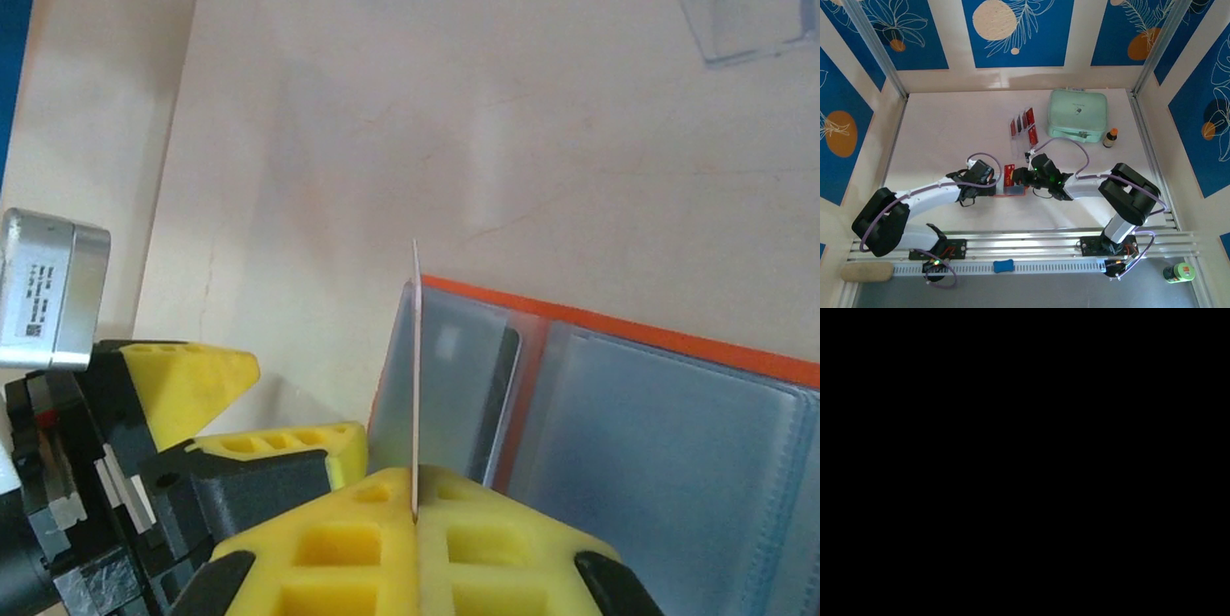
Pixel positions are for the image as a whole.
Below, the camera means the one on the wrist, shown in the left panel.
**How far away from the viewer does the open orange card holder at (674, 342) sit?**
4.8 inches

**please estimate depth for the spot at (810, 265)**
4.2 inches

**depth of the spot at (573, 524)**
5.0 inches

**Determine the distance from the spot at (144, 234) to the open orange card holder at (674, 342).**
23.0 inches

**Calculate the distance from the spot at (551, 197) to the spot at (573, 524).**
3.6 inches

